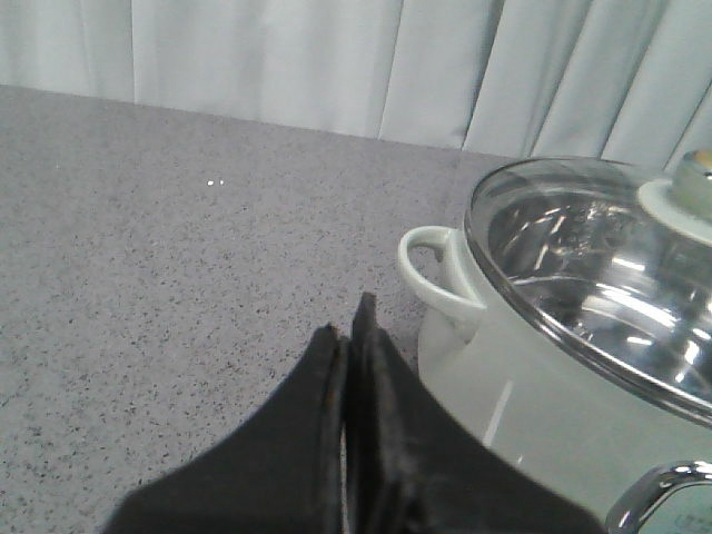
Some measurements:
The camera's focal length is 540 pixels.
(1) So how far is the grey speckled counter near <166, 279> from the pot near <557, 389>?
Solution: 0.311 m
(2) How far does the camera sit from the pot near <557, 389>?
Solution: 0.239 m
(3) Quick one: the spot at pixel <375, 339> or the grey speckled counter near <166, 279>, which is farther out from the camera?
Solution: The grey speckled counter near <166, 279>
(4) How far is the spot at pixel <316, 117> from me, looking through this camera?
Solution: 0.721 m
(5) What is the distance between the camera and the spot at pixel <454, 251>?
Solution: 0.304 m
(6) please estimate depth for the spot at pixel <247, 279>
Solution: 0.450 m
